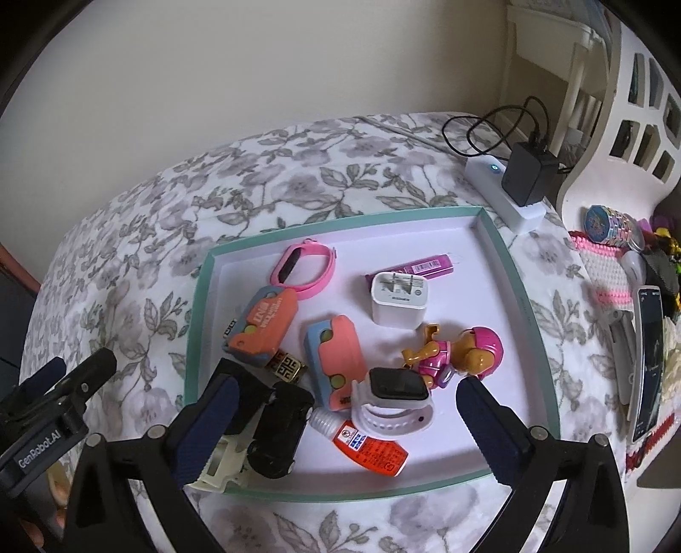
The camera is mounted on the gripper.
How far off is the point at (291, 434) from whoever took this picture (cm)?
Close to 16.3 cm.
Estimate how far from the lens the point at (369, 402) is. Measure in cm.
I'd estimate 14.4 cm.
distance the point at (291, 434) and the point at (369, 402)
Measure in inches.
Just about 2.5 in.
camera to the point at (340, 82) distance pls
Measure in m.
I'd say 0.364 m.
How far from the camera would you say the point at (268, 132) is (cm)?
It's about 41.4 cm away.
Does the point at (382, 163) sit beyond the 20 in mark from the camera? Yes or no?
no
